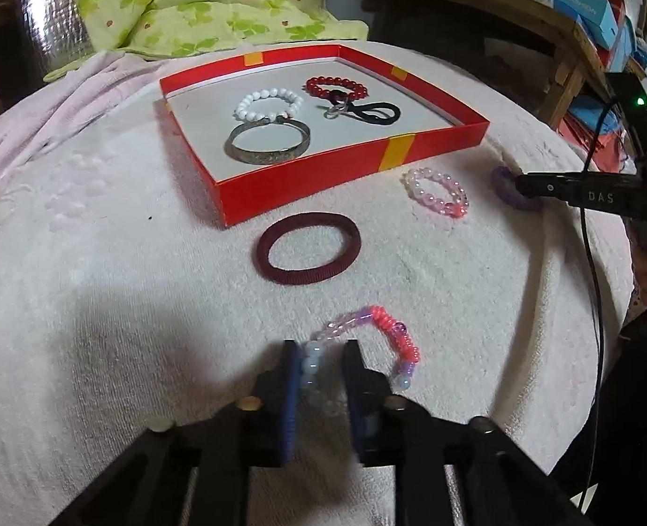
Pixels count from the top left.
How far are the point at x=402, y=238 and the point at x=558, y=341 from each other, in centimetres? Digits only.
12.5
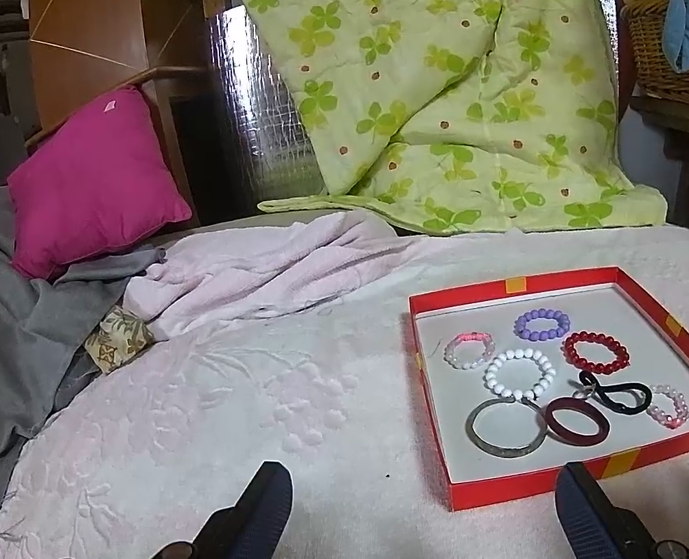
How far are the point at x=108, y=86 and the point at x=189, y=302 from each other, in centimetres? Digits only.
61.4
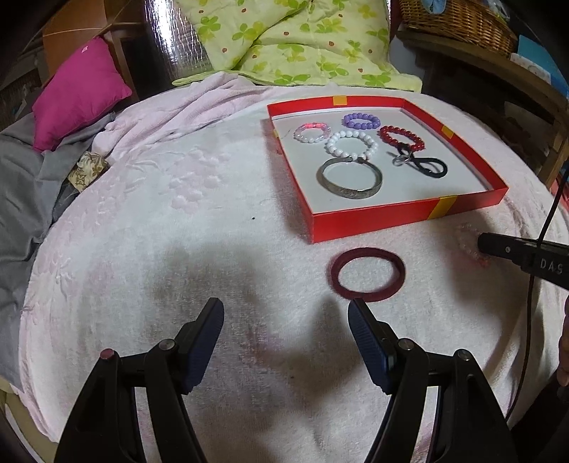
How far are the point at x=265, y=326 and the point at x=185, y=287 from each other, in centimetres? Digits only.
7.3
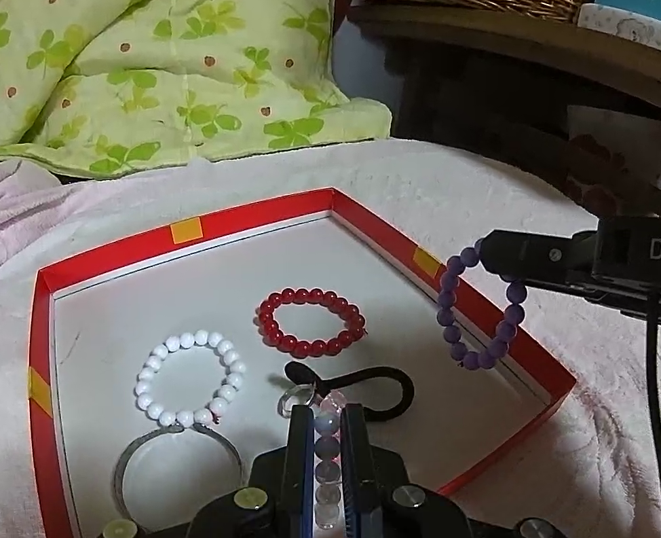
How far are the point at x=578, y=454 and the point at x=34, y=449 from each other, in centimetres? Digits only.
28.4
